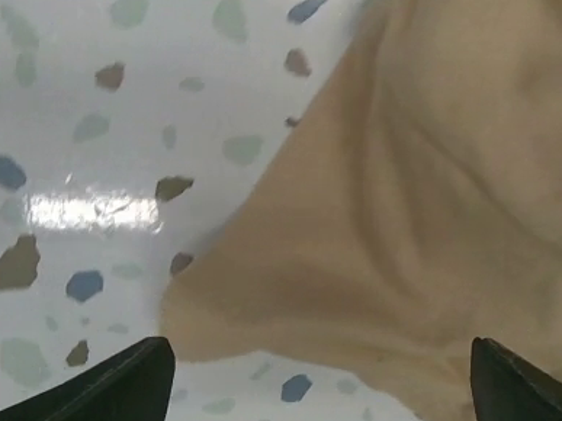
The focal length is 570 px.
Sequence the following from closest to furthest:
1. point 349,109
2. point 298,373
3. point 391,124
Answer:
point 391,124 < point 349,109 < point 298,373

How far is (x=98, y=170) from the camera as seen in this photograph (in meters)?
0.223

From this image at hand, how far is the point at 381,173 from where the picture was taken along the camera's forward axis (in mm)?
215

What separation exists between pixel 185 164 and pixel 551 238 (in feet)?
0.443

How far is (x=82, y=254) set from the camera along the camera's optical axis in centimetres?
23.1

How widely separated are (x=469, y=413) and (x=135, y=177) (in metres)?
0.179

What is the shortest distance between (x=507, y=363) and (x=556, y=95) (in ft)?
0.291

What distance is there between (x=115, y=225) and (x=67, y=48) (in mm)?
65

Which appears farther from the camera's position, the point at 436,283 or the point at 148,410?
the point at 436,283

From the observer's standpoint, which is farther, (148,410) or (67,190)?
(67,190)

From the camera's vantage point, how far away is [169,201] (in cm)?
22.7

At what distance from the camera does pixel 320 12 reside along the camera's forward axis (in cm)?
21.2

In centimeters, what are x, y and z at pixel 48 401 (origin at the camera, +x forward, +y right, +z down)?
(10.2, -4.1, 3.4)

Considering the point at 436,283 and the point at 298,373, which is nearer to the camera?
the point at 436,283

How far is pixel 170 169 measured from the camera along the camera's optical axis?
224mm

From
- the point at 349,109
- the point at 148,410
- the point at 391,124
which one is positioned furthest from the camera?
the point at 349,109

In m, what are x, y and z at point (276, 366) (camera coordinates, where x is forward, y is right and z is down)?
(0.250, -0.002, 0.069)

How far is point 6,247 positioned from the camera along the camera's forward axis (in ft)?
0.750

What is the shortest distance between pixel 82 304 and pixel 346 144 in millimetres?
124

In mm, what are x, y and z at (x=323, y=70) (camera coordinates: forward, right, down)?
(217, 16, -52)

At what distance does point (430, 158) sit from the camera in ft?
0.609

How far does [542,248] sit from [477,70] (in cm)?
6.0

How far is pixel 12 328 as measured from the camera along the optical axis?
0.237m
